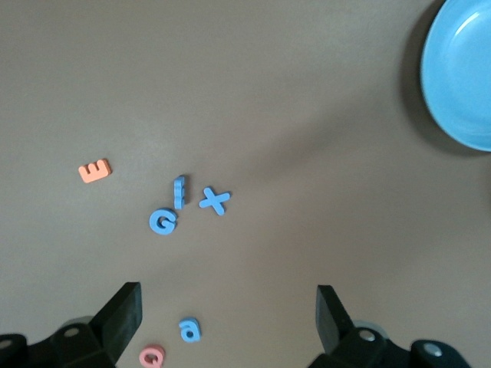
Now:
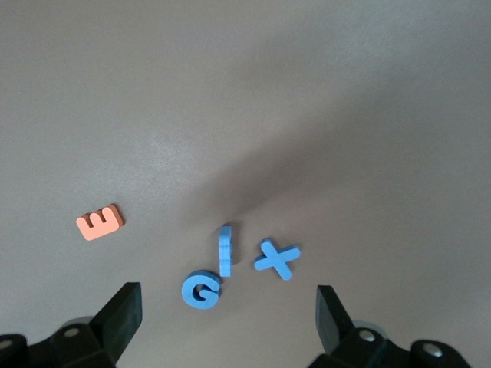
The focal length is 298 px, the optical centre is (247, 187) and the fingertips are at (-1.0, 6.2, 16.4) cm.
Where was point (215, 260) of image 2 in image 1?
[172, 198]
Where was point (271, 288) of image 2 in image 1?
[210, 221]
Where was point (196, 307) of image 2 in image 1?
[159, 233]
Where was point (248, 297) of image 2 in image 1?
[195, 227]
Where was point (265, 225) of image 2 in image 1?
[208, 177]
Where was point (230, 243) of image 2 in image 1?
[182, 188]
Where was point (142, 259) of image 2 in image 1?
[123, 198]
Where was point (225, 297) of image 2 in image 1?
[179, 227]
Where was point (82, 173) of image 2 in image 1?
[83, 136]
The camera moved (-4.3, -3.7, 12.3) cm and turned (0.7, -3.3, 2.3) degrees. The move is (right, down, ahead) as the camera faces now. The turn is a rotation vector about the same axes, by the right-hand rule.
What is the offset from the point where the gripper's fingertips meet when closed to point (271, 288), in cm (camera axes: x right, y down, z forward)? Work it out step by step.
Match in image 1: (210, 221)
Lens distortion: small
Without the rotation = (210, 221) rotated by (-0.7, 3.3, -2.3) degrees = (229, 226)
Disparity in y = 226 − 288 = -62 px
Pixels from centre = 226 − 187 = 39 px
Depth = (focal length × move down − pixels from centre × move ahead) ÷ disparity = (298 × (-3.7) − 39 × 12.3) ÷ (-62) = (-1102.6 − 479.7) ÷ (-62) = -1582.3 ÷ (-62) = 25.5 cm
Right of the camera = (x − centre x) × depth ÷ focal length = (271 − 247) × 25.5 ÷ 298 = 2.1 cm
Down from the camera = (y − centre y) × depth ÷ focal length = (288 − 187) × 25.5 ÷ 298 = 8.6 cm
Offset = (right, down, depth) − fingertips = (2.1, 8.6, 25.5) − (-1.0, 6.2, 16.4) = (3.1, 2.4, 9.1) cm
Is that point where the fingertips would close? no
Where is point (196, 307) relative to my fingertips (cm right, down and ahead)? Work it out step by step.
Match in image 1: (159, 233)
Lens distortion: small
Without the rotation = (159, 233) rotated by (-0.7, 3.3, -2.3) degrees = (179, 239)
Disparity in y = 239 − 307 = -68 px
Pixels from centre = 239 − 187 = 52 px
Depth = (focal length × move down − pixels from centre × move ahead) ÷ disparity = (298 × (-3.7) − 52 × 12.3) ÷ (-68) = (-1102.6 − 639.6) ÷ (-68) = -1742.2 ÷ (-68) = 25.6 cm
Right of the camera = (x − centre x) × depth ÷ focal length = (196 − 247) × 25.6 ÷ 298 = -4.4 cm
Down from the camera = (y − centre y) × depth ÷ focal length = (307 − 187) × 25.6 ÷ 298 = 10.3 cm
Offset = (right, down, depth) − fingertips = (-4.4, 10.3, 25.6) − (-1.0, 6.2, 16.4) = (-3.4, 4.1, 9.2) cm
Is that point where the fingertips would close? no
